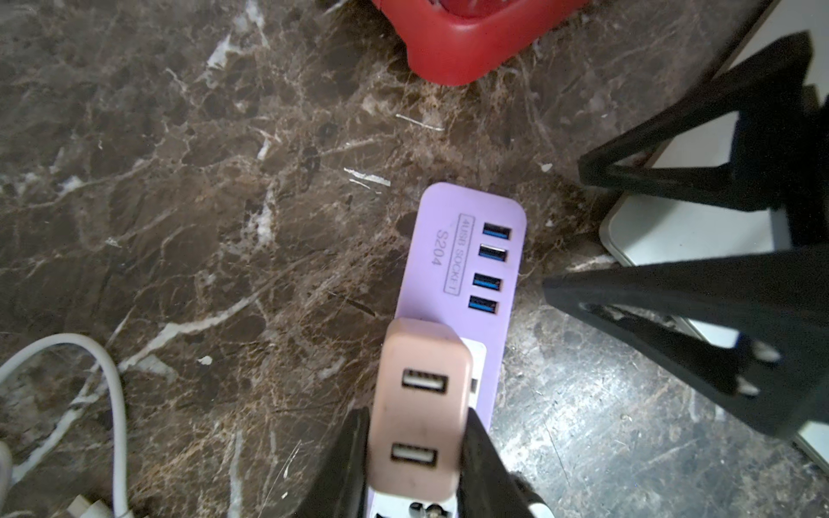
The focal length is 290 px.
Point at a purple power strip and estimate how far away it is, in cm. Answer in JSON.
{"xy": [417, 278], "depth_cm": 12.7}
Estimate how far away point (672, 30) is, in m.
0.19
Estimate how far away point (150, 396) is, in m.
0.14
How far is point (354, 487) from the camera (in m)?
0.07
